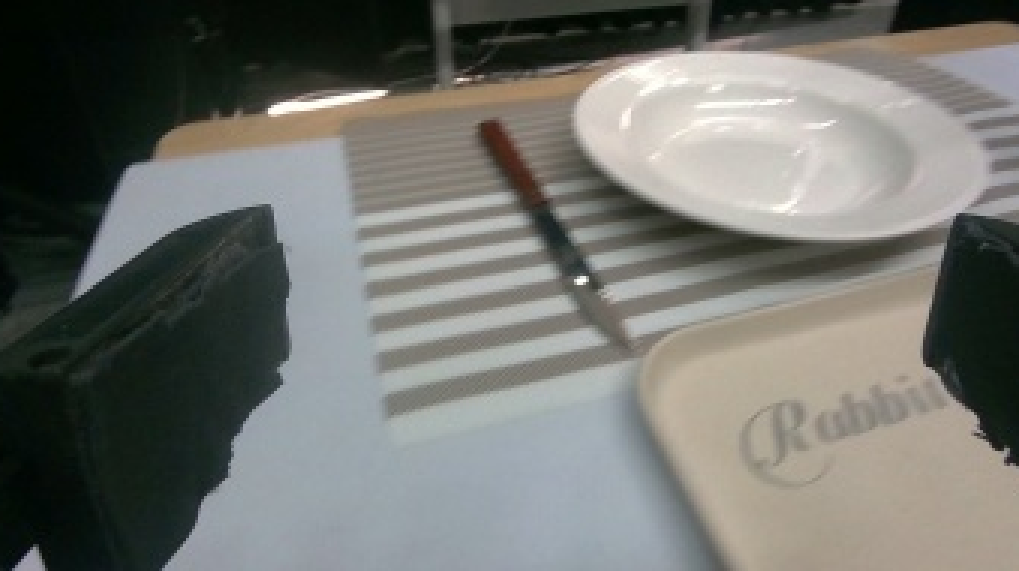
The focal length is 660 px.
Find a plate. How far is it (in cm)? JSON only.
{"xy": [780, 142], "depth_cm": 39.8}
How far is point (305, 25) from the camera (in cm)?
174.6
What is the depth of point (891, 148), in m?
0.363
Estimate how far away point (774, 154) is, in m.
0.385
